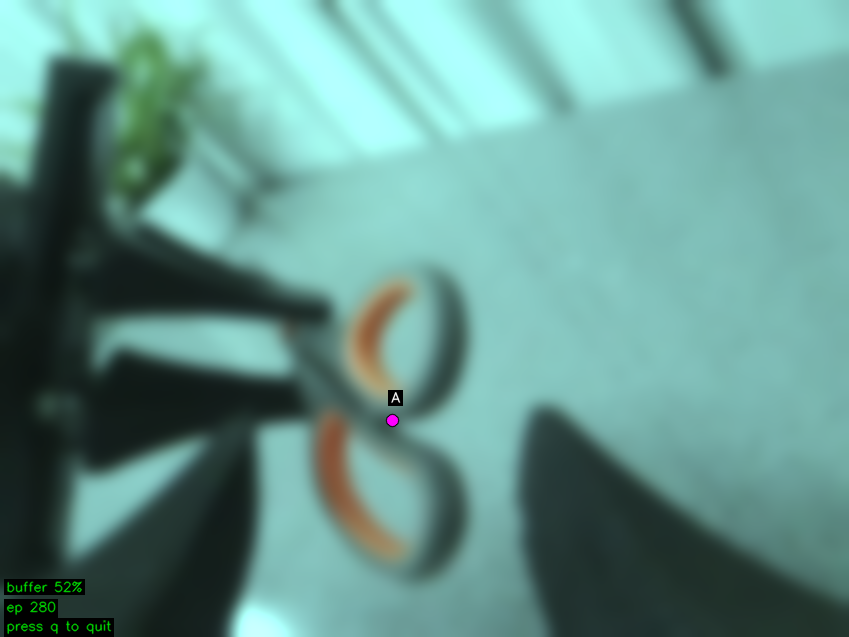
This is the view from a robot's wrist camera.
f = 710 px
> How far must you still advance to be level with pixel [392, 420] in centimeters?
5.9 cm
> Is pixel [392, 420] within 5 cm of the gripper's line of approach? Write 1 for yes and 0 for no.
1
